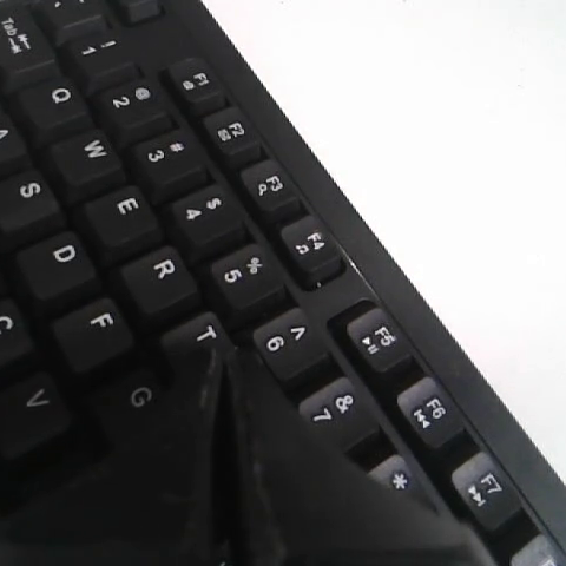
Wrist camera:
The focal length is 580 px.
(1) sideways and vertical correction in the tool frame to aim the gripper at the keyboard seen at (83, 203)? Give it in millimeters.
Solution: 34 millimeters to the left; 35 millimeters up
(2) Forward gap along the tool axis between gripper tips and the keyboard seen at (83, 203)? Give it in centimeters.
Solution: 4.2 centimeters
